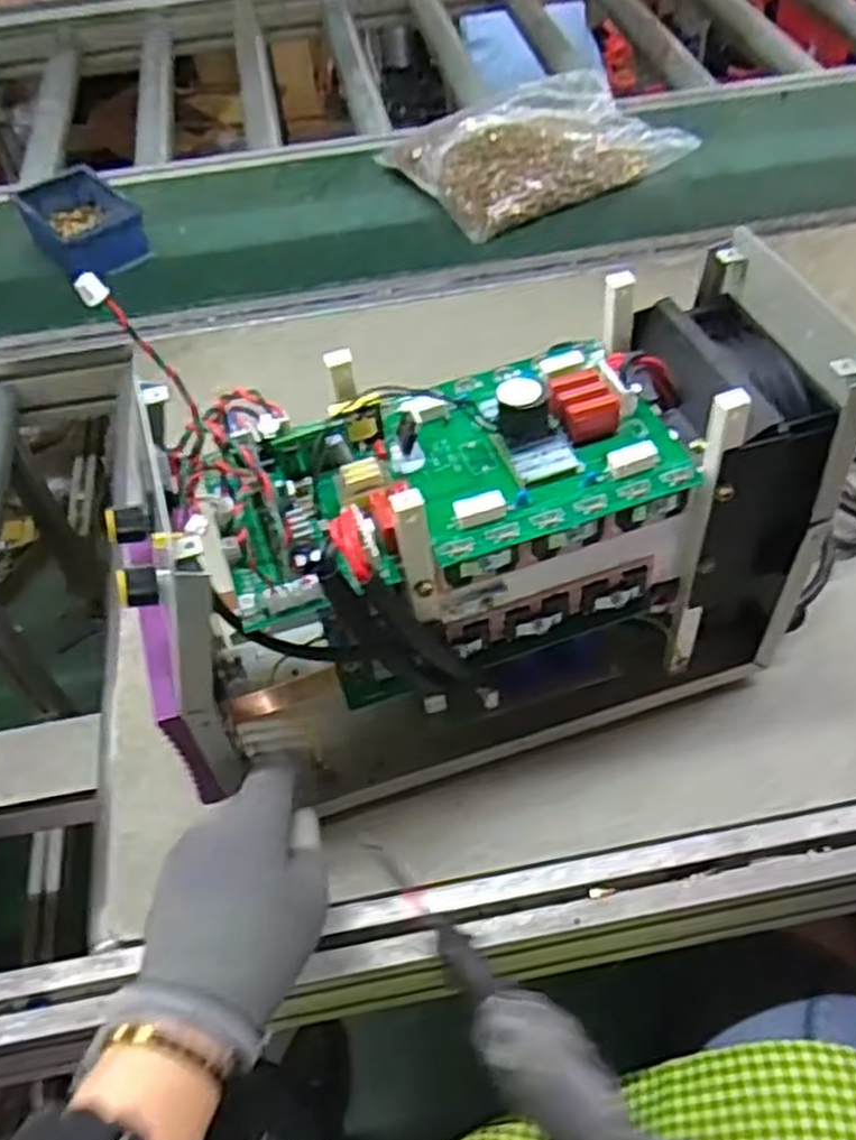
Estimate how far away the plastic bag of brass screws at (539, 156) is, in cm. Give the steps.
Edges: (378, 160), (700, 142)
Physical size ≈ 36.6 cm
Size in pixels = √((700 − 378)² + (160 − 142)²) = 323 px
Focal length ≈ 870 px
Depth = focal length × physical size / size in pixels = 870 × 36.6 / 323 = 98.6 cm
